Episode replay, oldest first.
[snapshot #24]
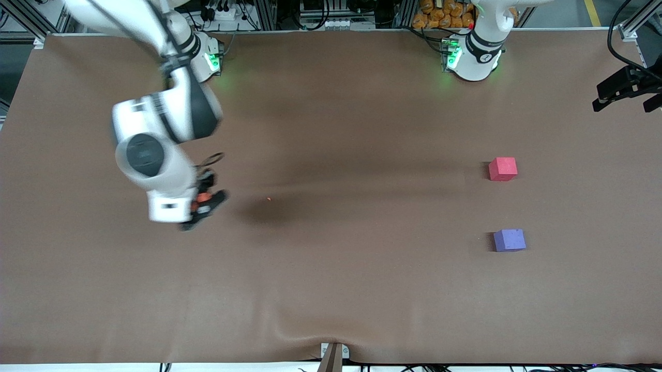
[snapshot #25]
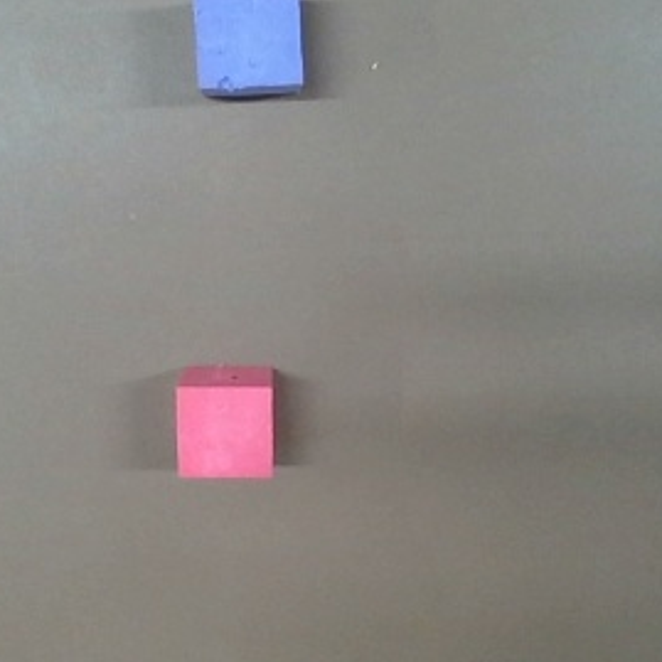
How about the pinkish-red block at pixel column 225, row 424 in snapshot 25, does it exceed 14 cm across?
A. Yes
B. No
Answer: B
